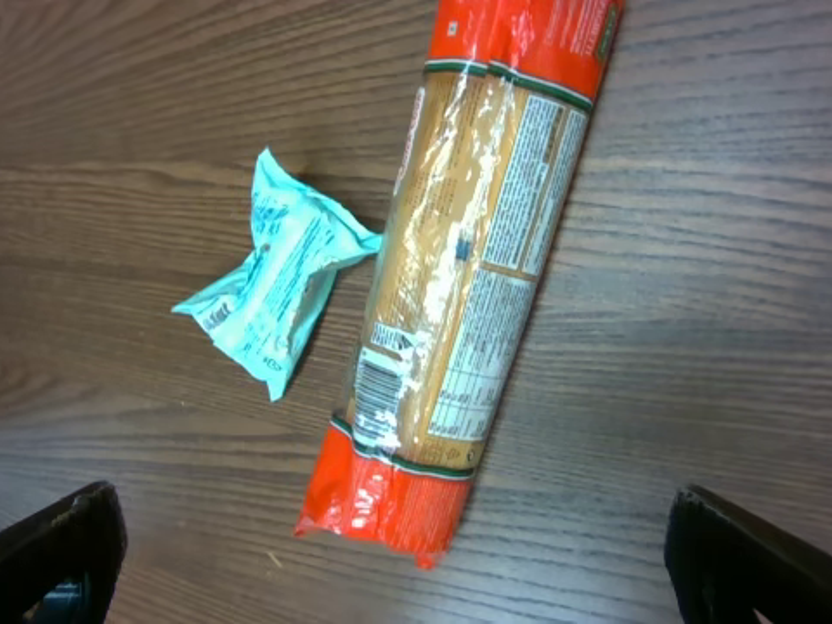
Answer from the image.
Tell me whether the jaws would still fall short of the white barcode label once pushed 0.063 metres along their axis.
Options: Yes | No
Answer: Yes
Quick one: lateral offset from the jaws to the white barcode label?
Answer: left: 0.005 metres
